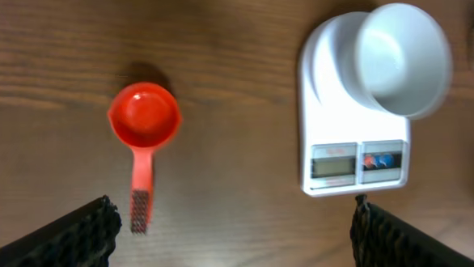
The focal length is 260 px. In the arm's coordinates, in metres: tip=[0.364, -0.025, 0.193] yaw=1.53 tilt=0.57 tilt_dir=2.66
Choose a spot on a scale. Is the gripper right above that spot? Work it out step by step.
Scale: pixel (354, 141)
Spot straight below the gripper: (186, 162)
Offset right in the image ≈ 0.203 m
Offset up in the image ≈ 0.024 m
Image right, in the arm's axes = (cos(yaw), sin(yaw)) = (cos(1.53), sin(1.53)) = (0.041, 0.999)
Image up, in the arm's axes = (-sin(yaw), cos(yaw)) = (-0.999, 0.041)
Move = offset right × image right + offset up × image up = 0.203 × (0.041, 0.999) + 0.024 × (-0.999, 0.041) = (-0.016, 0.204) m
New position = tip + move = (0.364, -0.025) + (-0.016, 0.204) = (0.348, 0.179) m
Distance to move = √((-0.016)² + 0.204²) = 0.205 m
Lined up (within 0.02 m)? 0.205 ≥ 0.02, so no
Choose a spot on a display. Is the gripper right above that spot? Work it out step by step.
Display: pixel (335, 167)
Spot straight below the gripper: (186, 162)
Offset right in the image ≈ 0.178 m
Offset up in the image ≈ -0.007 m
Image right, in the arm's axes = (cos(yaw), sin(yaw)) = (cos(1.53), sin(1.53)) = (0.041, 0.999)
Image up, in the arm's axes = (-sin(yaw), cos(yaw)) = (-0.999, 0.041)
Move = offset right × image right + offset up × image up = 0.178 × (0.041, 0.999) + (-0.007) × (-0.999, 0.041) = (0.014, 0.178) m
New position = tip + move = (0.364, -0.025) + (0.014, 0.178) = (0.378, 0.153) m
Distance to move = √(0.014² + 0.178²) = 0.179 m
Lined up (within 0.02 m)? 0.179 ≥ 0.02, so no
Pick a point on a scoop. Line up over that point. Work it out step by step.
Scoop: pixel (144, 116)
Spot straight below the gripper: (186, 162)
Offset right in the image ≈ -0.045 m
Offset up in the image ≈ 0.049 m
Image right, in the arm's axes = (cos(yaw), sin(yaw)) = (cos(1.53), sin(1.53)) = (0.041, 0.999)
Image up, in the arm's axes = (-sin(yaw), cos(yaw)) = (-0.999, 0.041)
Move = offset right × image right + offset up × image up = -0.045 × (0.041, 0.999) + 0.049 × (-0.999, 0.041) = (-0.051, -0.043) m
New position = tip + move = (0.364, -0.025) + (-0.051, -0.043) = (0.313, -0.068) m
Distance to move = √((-0.051)² + (-0.043)²) = 0.067 m
Already lined up (within 0.02 m)? 0.067 ≥ 0.02, so no
